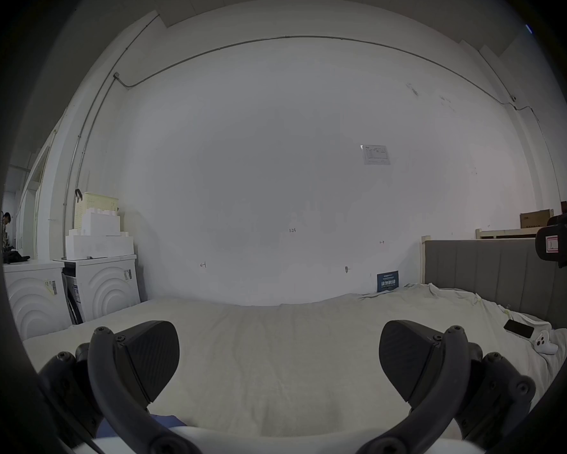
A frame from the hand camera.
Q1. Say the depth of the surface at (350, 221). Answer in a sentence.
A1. I'd say 1151 mm.

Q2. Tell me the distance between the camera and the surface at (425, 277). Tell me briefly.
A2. Roughly 975 mm from the viewpoint.

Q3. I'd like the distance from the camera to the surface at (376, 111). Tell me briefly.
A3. 1194 mm, roughly.

